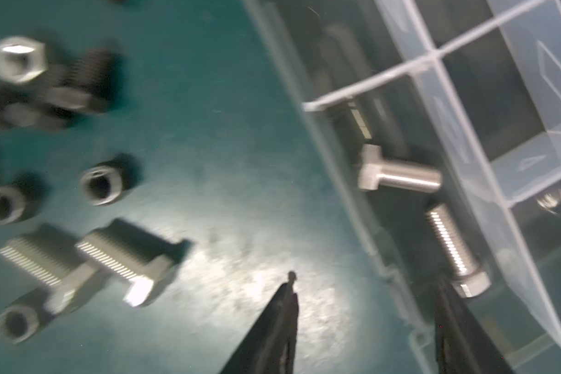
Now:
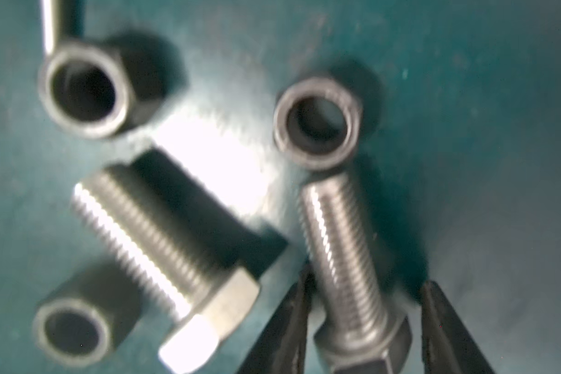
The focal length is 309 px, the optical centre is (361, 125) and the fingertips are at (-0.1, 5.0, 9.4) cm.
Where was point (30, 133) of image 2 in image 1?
out of view
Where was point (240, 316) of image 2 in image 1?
[84, 280]
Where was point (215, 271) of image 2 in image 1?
[75, 267]
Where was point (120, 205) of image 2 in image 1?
[23, 248]
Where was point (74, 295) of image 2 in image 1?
[14, 304]
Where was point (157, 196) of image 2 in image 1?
[45, 242]
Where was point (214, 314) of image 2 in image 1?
[71, 282]
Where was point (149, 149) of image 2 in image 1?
[41, 224]
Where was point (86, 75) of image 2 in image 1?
[4, 199]
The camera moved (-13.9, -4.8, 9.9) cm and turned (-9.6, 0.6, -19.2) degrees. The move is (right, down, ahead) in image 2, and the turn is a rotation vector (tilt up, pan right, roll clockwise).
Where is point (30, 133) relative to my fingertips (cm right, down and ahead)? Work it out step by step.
Same point in image 1: out of view, so can't triangulate
Estimated depth: about 8.4 cm
Right of the camera = (x - centre x) * depth / focal length = (30 - 361) * 8.4 / 309 = -9.0 cm
Down from the camera = (y - centre y) * depth / focal length = (133 - 125) * 8.4 / 309 = 0.2 cm
From the fingertips = (right, down, depth) - fingertips = (-9.0, 0.2, 8.4) - (-0.1, 5.0, 9.4) = (-8.9, -4.8, -1.0) cm
Between the fingers? no
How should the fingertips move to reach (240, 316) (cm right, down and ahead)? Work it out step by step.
Same point in image 1: (84, 280)
Lens distortion: small
With the camera's turn undone = (84, 280) rotated by (9.6, -0.6, 19.2) degrees = (64, 128)
Parallax in y = 128 - 316 = -188 px
Pixels from centre = 128 - 125 = 3 px
Depth = (focal length * move down - pixels from centre * move ahead) / parallax = (309 * (-4.8) - 3 * 9.9) / (-188) = (-1483.2 - 29.7) / (-188) = -1512.9 / (-188) = 8.0 cm
Right of the camera: about -3.2 cm
Down from the camera: about 4.7 cm
From the fingertips = (right, down, depth) - fingertips = (-3.2, 4.7, 8.0) - (-0.1, 5.0, 9.4) = (-3.1, -0.3, -1.4) cm
Between the fingers? maybe
